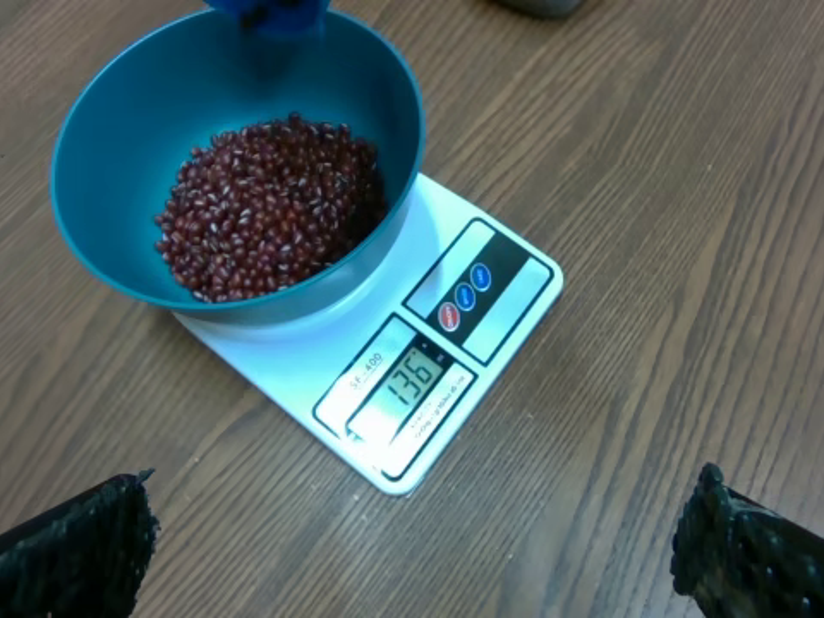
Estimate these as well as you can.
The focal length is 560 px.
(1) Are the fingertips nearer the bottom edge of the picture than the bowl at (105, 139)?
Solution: Yes.
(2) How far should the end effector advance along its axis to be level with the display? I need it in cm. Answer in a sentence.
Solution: Looking down the gripper's axis, the fingertips are behind the display by 16.9 cm.
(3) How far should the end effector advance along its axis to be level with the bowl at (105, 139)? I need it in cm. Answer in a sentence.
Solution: Looking down the gripper's axis, the fingertips are behind the bowl by 20.7 cm.
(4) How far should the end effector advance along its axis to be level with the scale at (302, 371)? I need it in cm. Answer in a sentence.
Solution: Looking down the gripper's axis, the fingertips are behind the scale by 17.0 cm.
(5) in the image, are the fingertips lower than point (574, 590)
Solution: No.
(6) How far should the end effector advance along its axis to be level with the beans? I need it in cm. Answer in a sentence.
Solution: Looking down the gripper's axis, the fingertips are behind the beans by 20.2 cm.
